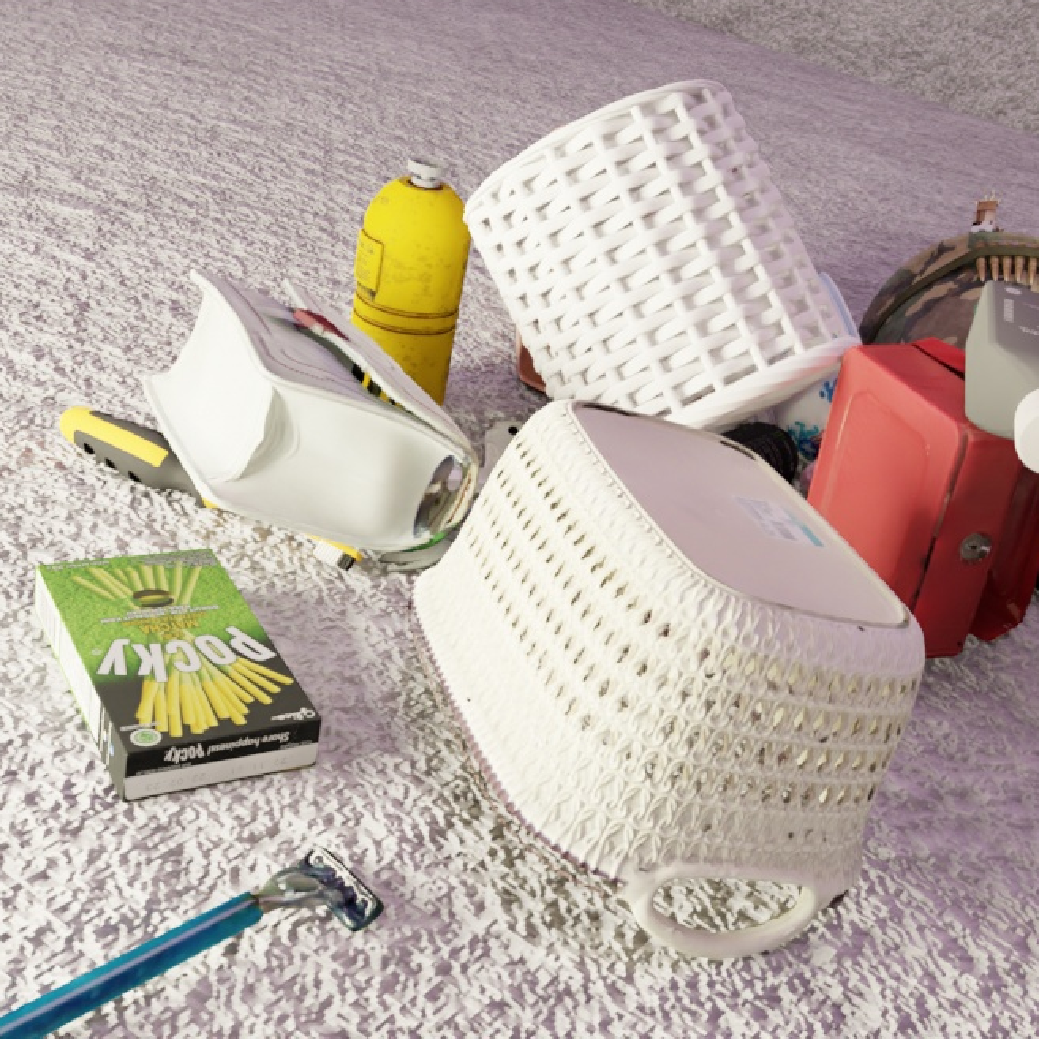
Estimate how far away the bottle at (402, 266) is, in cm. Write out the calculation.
Edge pixels: (436, 165), (402, 371)
Real size ≈ 13.8 cm
Size in the image = √((436 − 402)² + (371 − 165)²) = 209 px
Focal length ≈ 1450 px
Distance = focal length × real size / size in the image = 1450 × 13.8 / 209 = 95.7 cm
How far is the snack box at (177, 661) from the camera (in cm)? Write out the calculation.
Edge pixels: (37, 569), (314, 761)
Real size ≈ 15.0 cm
Size in the image = √((314 − 37)² + (761 − 569)²) = 337 px
Distance = focal length × real size / size in the image = 1450 × 15.0 / 337 = 64.5 cm
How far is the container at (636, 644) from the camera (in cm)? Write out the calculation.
Edge pixels: (478, 496), (858, 876)
Real size ≈ 24.1 cm
Size in the image = √((858 − 478)² + (876 − 496)²) = 537 px
Distance = focal length × real size / size in the image = 1450 × 24.1 / 537 = 65.1 cm
